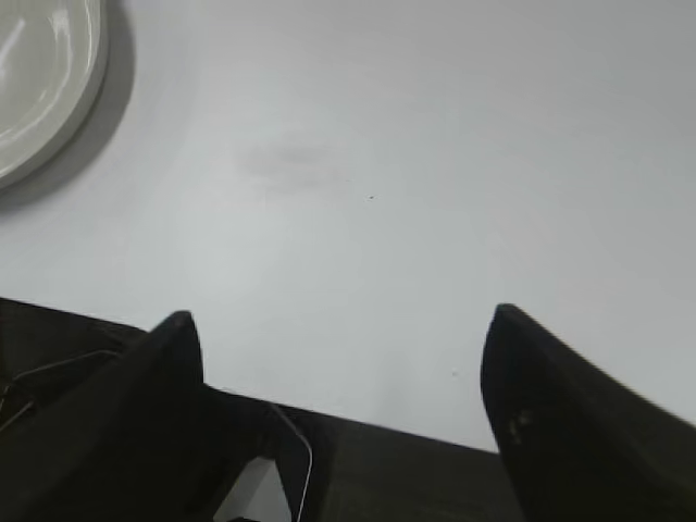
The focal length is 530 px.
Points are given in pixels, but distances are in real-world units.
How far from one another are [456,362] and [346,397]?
2.44 inches

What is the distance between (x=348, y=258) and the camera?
299mm

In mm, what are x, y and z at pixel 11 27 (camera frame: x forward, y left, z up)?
(317, 200, 126)

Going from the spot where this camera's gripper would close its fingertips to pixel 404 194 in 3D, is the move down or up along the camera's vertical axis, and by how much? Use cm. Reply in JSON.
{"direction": "up", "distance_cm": 5.2}

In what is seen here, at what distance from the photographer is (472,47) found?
32.0cm

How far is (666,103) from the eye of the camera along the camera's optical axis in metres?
0.311

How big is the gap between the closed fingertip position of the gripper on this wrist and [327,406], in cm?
17.7

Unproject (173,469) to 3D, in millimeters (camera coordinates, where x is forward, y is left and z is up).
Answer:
(103, 34, -44)

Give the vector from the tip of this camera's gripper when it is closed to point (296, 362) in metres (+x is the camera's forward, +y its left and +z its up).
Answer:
(0.169, 0.028, -0.041)

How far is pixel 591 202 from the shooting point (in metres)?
0.302

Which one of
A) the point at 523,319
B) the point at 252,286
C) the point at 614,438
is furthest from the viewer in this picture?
the point at 252,286

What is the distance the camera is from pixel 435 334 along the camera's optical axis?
29.1 centimetres

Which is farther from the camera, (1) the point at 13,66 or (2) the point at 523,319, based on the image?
(1) the point at 13,66

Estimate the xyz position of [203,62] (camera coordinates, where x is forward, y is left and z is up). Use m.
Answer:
(0.319, 0.087, 0.106)

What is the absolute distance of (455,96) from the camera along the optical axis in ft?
1.030

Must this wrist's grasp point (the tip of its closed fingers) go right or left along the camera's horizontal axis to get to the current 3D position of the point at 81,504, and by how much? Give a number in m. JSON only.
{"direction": "left", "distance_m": 0.033}

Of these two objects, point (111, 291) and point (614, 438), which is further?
point (111, 291)

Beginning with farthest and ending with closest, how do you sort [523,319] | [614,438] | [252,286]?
1. [252,286]
2. [523,319]
3. [614,438]

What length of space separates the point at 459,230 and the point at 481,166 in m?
0.039

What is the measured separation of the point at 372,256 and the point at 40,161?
191 mm

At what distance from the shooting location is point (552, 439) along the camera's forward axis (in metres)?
0.089

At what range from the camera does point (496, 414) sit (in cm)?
11.4

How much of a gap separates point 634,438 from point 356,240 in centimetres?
23.4

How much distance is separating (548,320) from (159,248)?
0.219m

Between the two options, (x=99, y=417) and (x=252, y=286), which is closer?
(x=99, y=417)

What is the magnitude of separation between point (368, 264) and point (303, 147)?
78 millimetres

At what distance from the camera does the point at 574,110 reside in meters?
0.312
